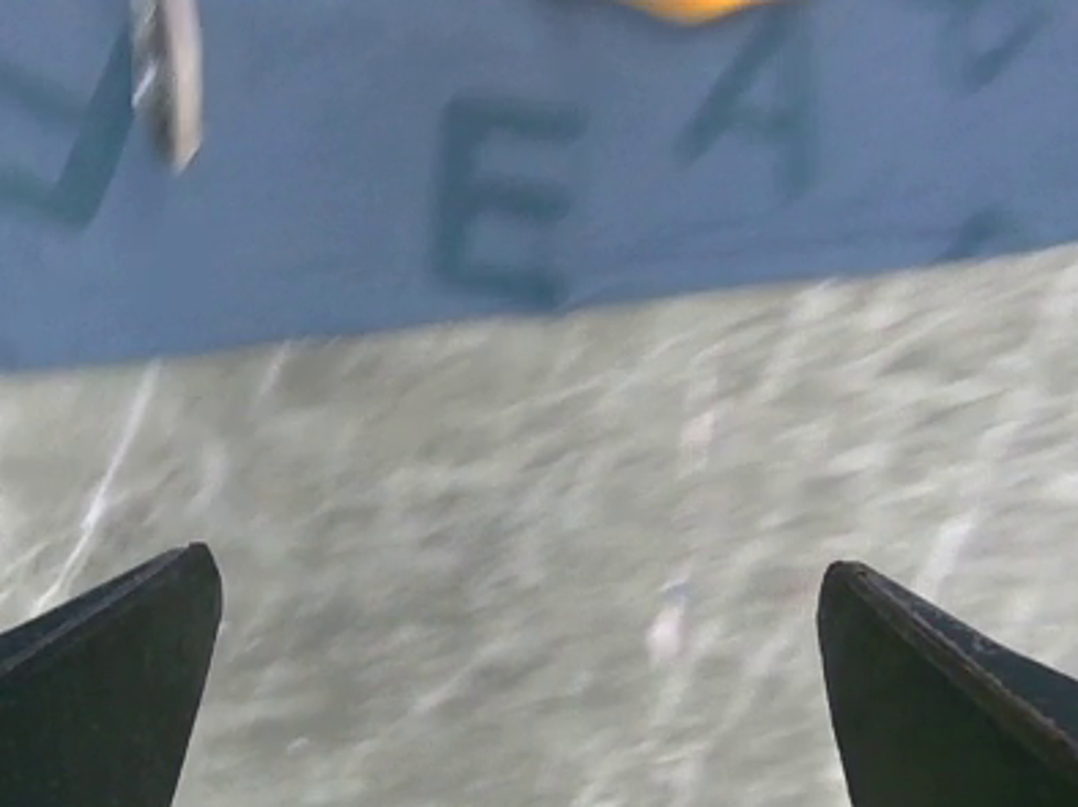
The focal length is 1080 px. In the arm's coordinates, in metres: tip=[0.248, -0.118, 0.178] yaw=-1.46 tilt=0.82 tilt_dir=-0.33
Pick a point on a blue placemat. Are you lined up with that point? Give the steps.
Blue placemat: at (455, 140)
Spot straight below the gripper: (289, 419)
Gap right in the image ≈ 0.047 m
Gap up in the image ≈ 0.078 m
Image right, in the arm's axes = (cos(yaw), sin(yaw)) = (cos(-1.46), sin(-1.46)) = (0.111, -0.994)
Image up, in the arm's axes = (-sin(yaw), cos(yaw)) = (0.994, 0.111)
Move = gap right × image right + gap up × image up = 0.047 × (0.111, -0.994) + 0.078 × (0.994, 0.111) = (0.083, -0.038) m
New position = tip + move = (0.248, -0.118) + (0.083, -0.038) = (0.331, -0.156) m
Length of the move = √(0.083² + (-0.038)²) = 0.091 m
Lined up (within 0.02 m)? 0.091 ≥ 0.02, so no
